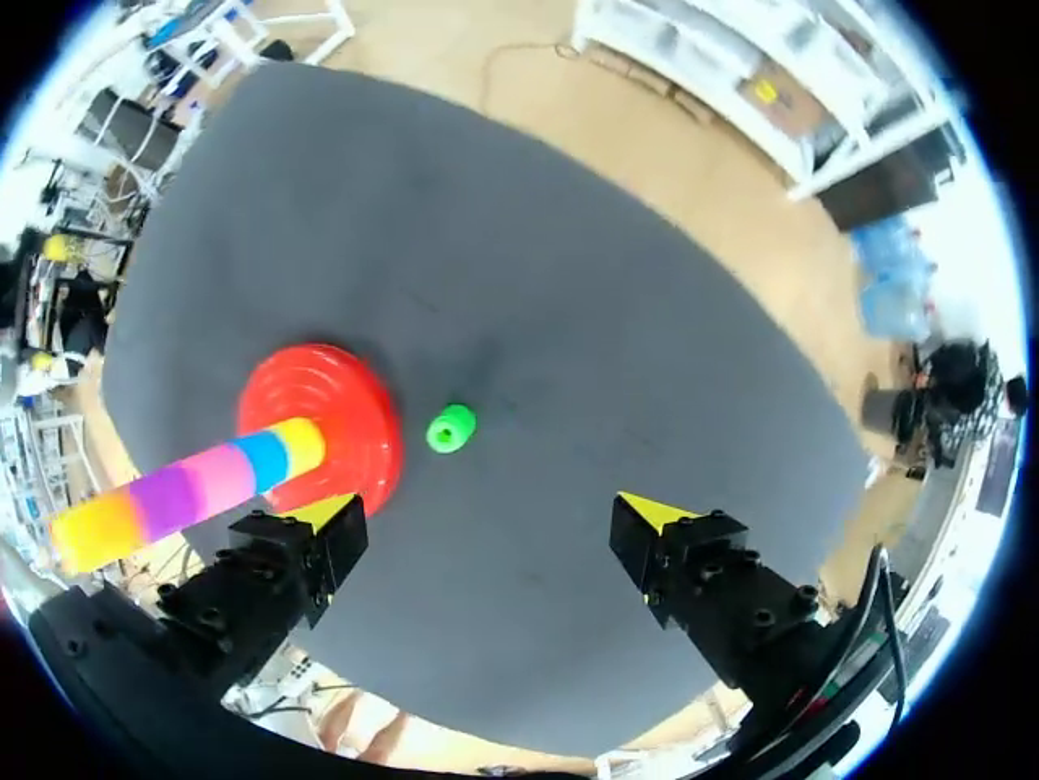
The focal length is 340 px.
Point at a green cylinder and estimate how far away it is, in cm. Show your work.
Location: (450, 429)
Opposite edges: (437, 414), (466, 443)
Size in the image = √((466 - 437)² + (443 - 414)²) = 41 px
Physical size ≈ 2.7 cm
Distance = focal length × physical size / size in the image = 340 × 2.7 / 41 = 22.4 cm
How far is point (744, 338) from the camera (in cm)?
25.9
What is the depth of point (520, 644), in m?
0.286
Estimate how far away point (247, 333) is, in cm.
28.4
